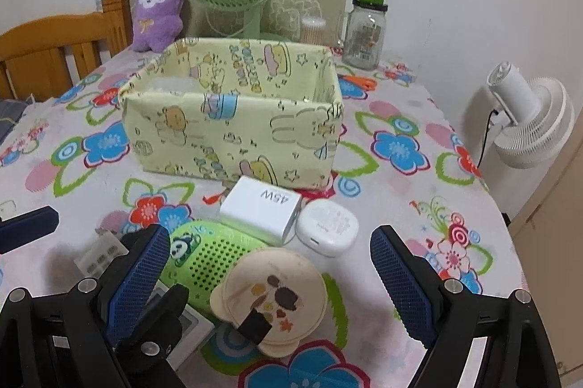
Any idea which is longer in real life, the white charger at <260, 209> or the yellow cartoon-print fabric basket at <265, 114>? the yellow cartoon-print fabric basket
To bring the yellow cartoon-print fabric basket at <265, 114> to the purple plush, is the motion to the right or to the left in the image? left
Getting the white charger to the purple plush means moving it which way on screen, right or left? left
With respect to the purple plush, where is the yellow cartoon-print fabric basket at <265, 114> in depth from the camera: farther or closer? closer
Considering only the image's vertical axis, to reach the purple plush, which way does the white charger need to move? up
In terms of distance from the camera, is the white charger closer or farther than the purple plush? closer
